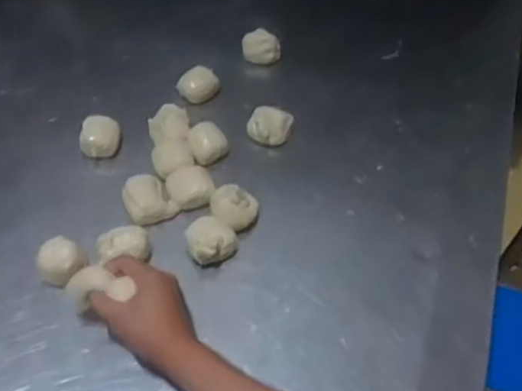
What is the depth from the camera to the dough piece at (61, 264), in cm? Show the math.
Edge pixels: (41, 278), (76, 243)
True span parallel to the image plane ~ 5.7 cm
Apparent span = sqrt((76 - 41)**2 + (278 - 243)**2) = 49 px
Focal length ~ 600 px
Depth = focal length * true span / apparent span = 600 * 5.7 / 49 = 69.8 cm
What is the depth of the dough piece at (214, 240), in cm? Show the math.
Edge pixels: (185, 238), (237, 238)
True span parallel to the image plane ~ 6.2 cm
Apparent span = 237 - 185 = 52 px
Depth = focal length * true span / apparent span = 600 * 6.2 / 52 = 71.5 cm
